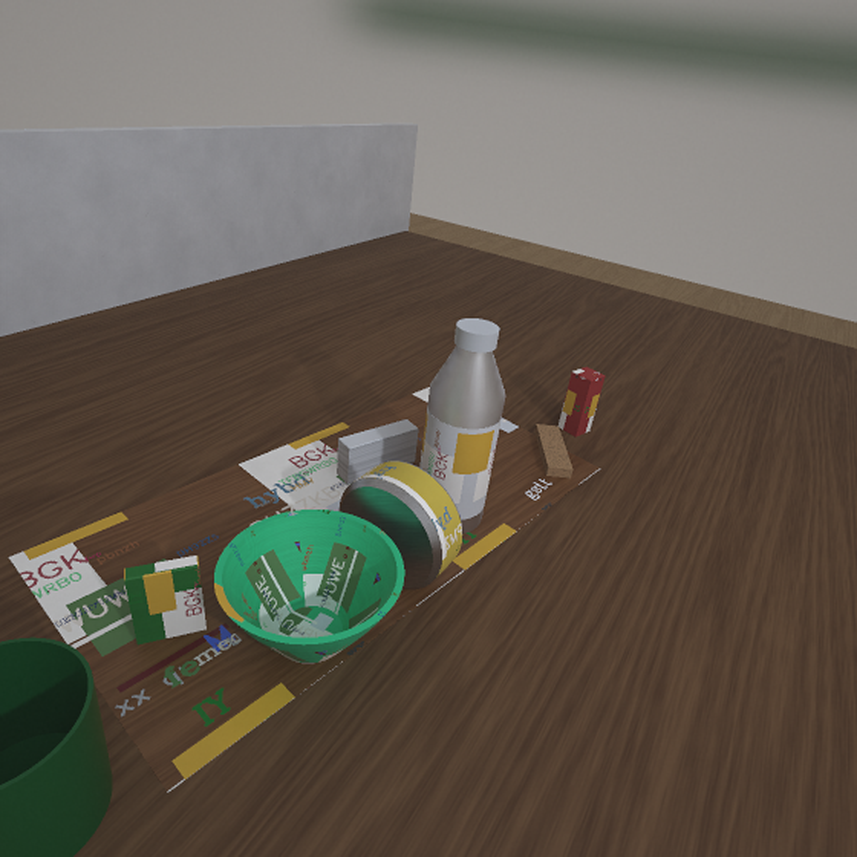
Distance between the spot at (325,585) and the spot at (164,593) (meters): 0.098
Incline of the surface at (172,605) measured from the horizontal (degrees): 90
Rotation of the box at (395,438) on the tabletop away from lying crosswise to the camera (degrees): 37
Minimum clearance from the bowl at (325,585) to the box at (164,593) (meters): 0.010
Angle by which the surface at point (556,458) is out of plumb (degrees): 89
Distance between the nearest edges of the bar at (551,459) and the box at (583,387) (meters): 0.013
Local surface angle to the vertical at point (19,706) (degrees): 3
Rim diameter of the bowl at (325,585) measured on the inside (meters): 0.100
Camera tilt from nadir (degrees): 59
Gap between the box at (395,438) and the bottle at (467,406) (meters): 0.044
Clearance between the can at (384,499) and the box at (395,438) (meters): 0.065
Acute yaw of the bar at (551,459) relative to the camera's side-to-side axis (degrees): 89
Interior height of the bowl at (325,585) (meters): 0.053
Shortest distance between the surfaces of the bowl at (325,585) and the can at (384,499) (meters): 0.007
